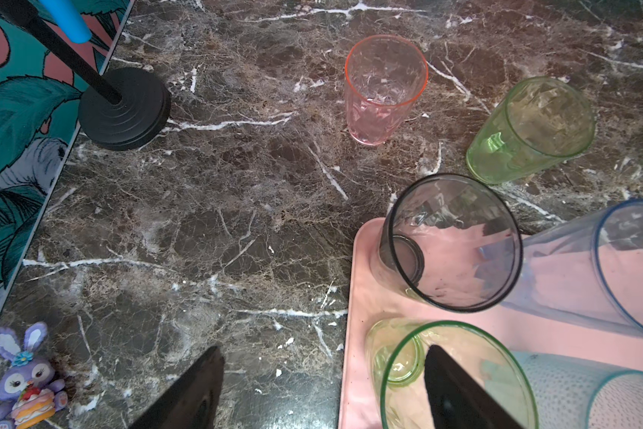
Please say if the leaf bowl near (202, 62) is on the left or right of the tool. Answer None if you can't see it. None
how far do my fingers have to go to hit the purple bunny figurine near (25, 387), each way
I need it in centimeters. Answer None if you can't see it. left: 27.5 / down: 15.6 / forward: 8.7
